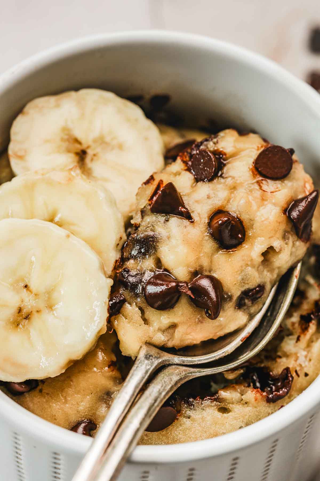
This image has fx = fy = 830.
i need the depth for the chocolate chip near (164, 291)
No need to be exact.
about 16 cm
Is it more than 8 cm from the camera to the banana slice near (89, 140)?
yes
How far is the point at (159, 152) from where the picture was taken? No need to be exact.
about 20 cm
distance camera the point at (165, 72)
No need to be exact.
about 20 cm
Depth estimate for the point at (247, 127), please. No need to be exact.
about 21 cm
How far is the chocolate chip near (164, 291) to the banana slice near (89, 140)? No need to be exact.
about 5 cm
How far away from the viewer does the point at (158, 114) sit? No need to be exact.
about 21 cm
